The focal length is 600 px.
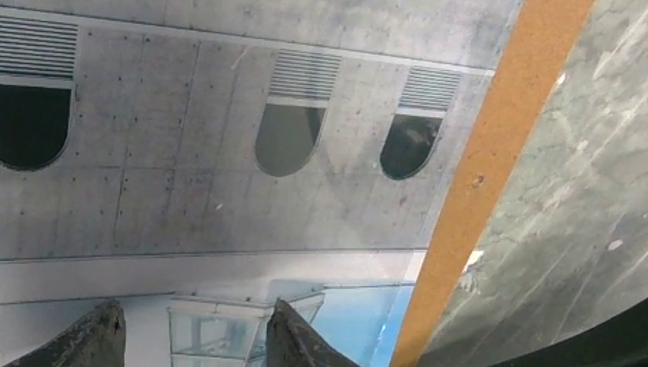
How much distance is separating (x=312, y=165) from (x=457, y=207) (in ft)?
0.183

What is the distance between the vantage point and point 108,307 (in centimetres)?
12.5

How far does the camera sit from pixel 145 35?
0.116 metres

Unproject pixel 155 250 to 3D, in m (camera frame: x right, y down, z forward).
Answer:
(-0.041, 0.016, 0.142)

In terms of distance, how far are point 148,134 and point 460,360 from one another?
170mm

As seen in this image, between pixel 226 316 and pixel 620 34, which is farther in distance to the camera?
pixel 620 34

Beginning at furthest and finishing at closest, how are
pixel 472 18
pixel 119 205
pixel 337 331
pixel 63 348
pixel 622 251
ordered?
pixel 622 251 > pixel 337 331 > pixel 472 18 > pixel 119 205 > pixel 63 348

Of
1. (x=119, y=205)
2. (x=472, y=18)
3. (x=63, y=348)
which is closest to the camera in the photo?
(x=63, y=348)

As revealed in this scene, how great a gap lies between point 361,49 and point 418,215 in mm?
57

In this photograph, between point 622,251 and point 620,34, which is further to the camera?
point 622,251

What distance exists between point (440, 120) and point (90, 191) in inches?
3.65

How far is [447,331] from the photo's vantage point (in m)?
0.230

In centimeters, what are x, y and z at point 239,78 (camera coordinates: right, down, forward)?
(-1.9, -2.2, 13.1)

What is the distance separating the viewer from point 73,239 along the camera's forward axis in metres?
0.128

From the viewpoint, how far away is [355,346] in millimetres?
193

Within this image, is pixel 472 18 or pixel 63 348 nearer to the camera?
pixel 63 348

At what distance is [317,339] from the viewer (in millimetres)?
113

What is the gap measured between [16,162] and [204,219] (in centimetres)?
4.8

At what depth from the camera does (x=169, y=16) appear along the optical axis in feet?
0.383

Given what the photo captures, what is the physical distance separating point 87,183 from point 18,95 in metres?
0.024

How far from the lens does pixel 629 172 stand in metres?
0.236

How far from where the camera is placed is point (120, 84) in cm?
11.7

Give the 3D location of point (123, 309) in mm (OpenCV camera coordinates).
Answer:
(-50, 32, 144)
